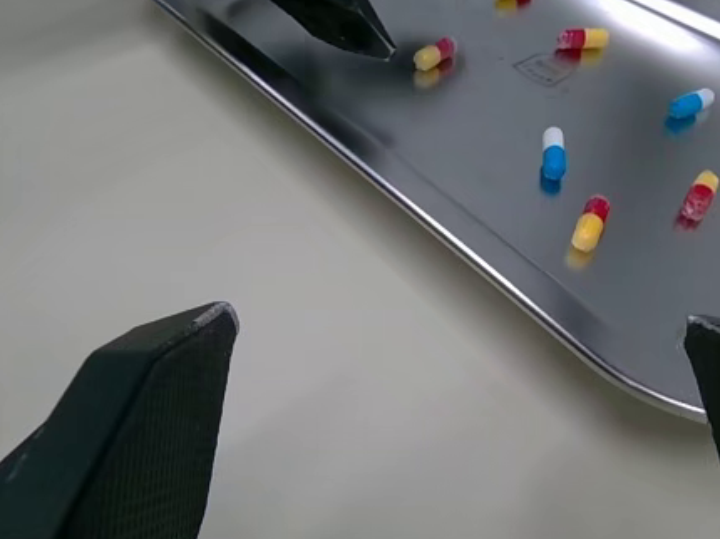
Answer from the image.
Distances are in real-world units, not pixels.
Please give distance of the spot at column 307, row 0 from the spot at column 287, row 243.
roughly 9.1 cm
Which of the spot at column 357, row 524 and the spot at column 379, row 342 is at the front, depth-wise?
the spot at column 357, row 524
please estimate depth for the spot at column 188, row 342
roughly 8.6 cm
